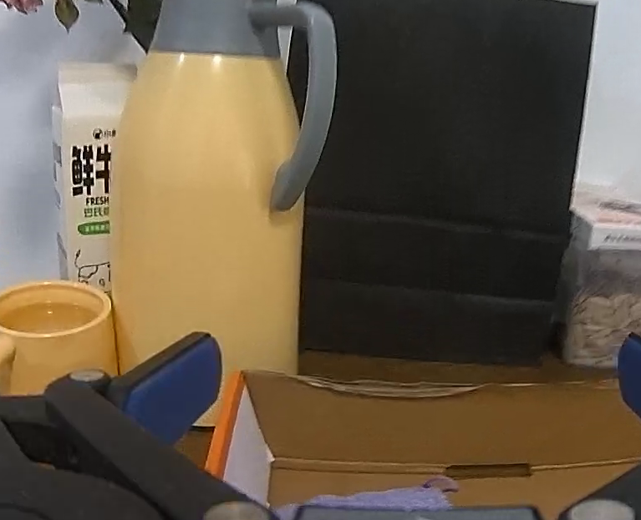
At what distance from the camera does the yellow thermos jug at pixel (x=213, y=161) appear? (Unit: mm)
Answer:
Approx. 377 mm.
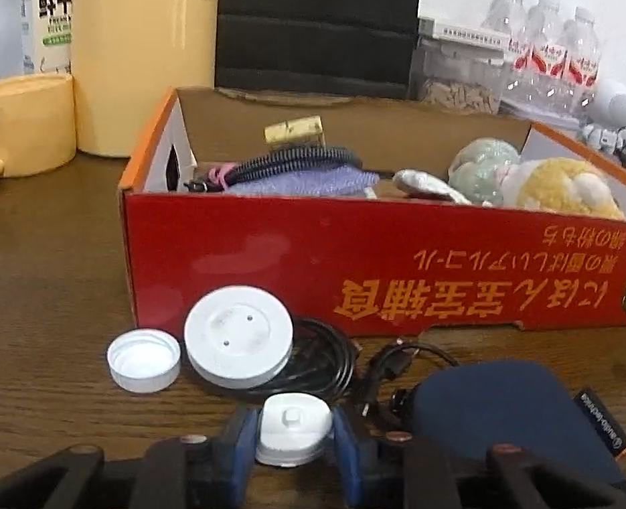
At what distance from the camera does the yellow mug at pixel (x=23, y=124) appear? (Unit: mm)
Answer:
Approx. 361 mm.
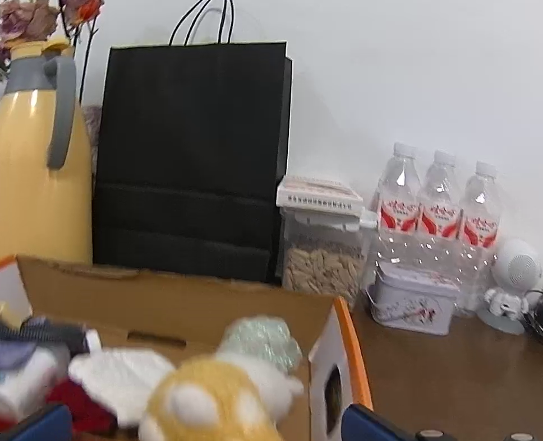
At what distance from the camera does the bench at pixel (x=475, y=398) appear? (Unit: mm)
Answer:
Approx. 346 mm.
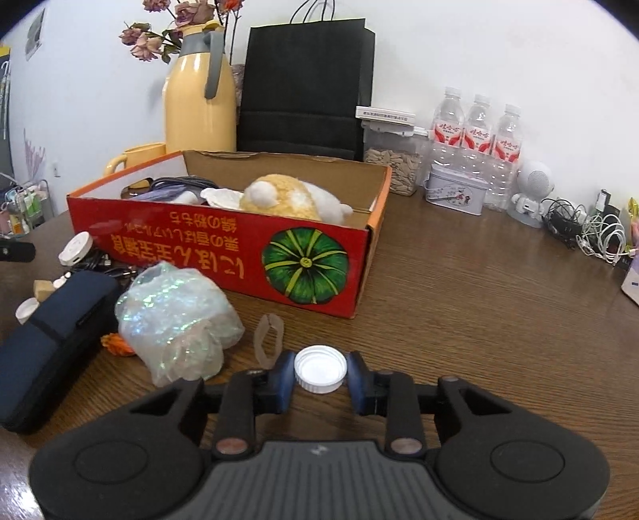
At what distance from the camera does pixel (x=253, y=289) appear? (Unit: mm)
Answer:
Approx. 220 mm.
